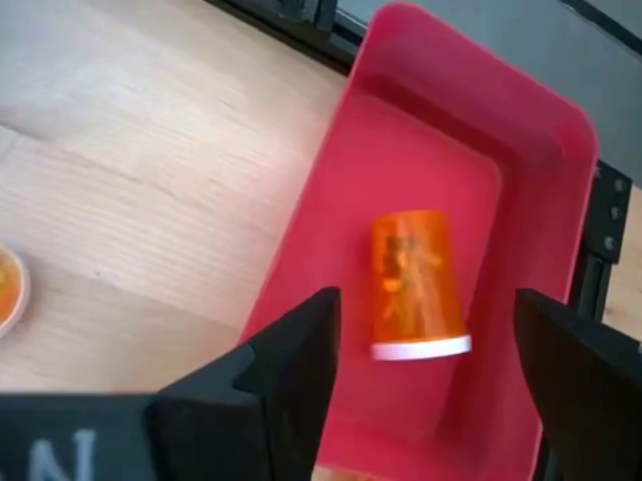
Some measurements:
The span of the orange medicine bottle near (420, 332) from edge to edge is 0.040 m.
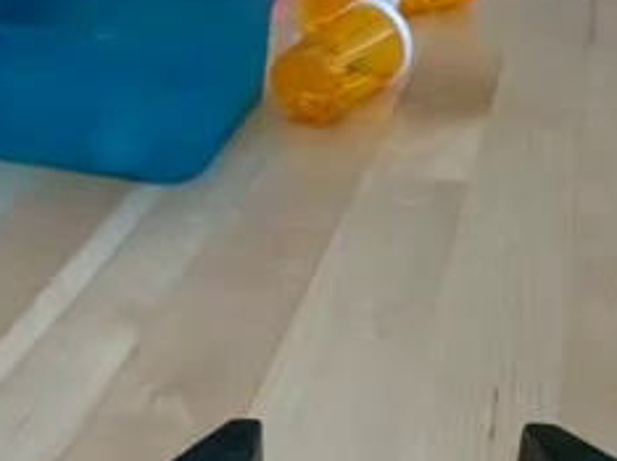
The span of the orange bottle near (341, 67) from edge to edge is 0.044 m.
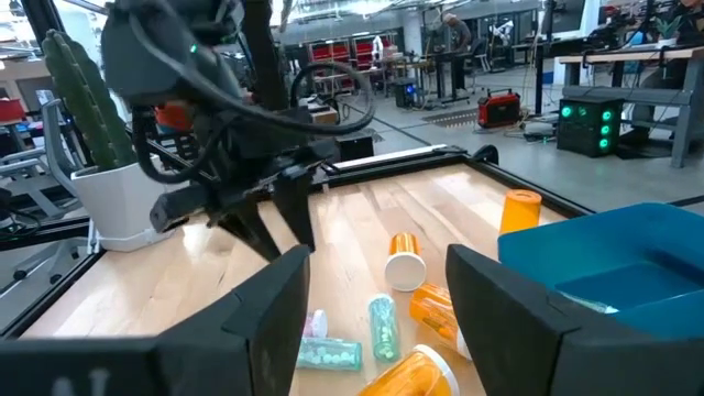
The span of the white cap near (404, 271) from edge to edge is 0.043 m.
